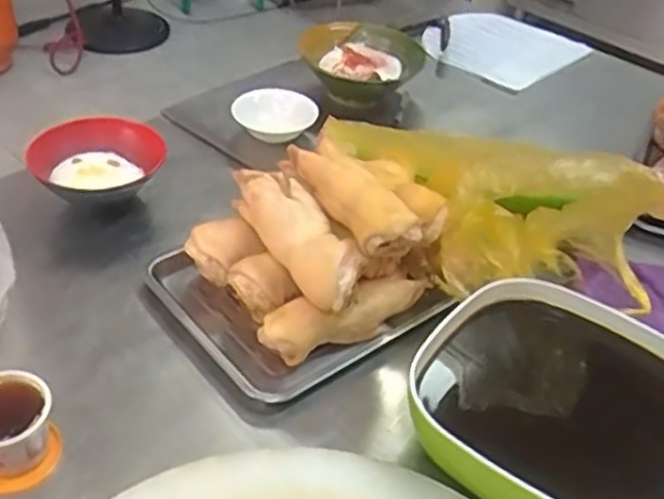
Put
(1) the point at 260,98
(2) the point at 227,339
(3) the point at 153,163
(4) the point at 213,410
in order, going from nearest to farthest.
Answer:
(4) the point at 213,410, (2) the point at 227,339, (3) the point at 153,163, (1) the point at 260,98

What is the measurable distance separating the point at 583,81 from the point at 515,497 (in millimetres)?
986

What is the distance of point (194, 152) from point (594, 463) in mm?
754

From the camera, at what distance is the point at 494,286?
79.4 cm

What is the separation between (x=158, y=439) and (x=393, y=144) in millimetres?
492

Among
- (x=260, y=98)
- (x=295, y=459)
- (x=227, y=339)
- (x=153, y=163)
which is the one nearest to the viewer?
(x=295, y=459)

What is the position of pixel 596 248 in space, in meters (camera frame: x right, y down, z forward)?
(0.283, -0.001, 0.819)

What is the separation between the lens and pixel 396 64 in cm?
130.6

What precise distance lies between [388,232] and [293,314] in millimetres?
130

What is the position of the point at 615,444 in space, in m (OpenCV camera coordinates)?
(0.253, 0.174, 0.681)

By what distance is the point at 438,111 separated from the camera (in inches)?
52.15

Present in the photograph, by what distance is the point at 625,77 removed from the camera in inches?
54.64

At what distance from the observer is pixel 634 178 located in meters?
0.71

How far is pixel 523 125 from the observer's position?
1.31 metres

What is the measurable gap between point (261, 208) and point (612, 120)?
678 millimetres

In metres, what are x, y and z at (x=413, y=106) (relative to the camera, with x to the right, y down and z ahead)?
(0.142, -0.251, 1.339)

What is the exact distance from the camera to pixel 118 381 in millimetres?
763

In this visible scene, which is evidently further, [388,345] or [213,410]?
[388,345]

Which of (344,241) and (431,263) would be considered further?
(431,263)

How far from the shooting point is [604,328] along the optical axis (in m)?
0.78

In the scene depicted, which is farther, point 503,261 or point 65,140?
point 65,140

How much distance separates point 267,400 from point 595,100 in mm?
851

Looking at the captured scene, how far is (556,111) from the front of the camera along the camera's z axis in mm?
1302
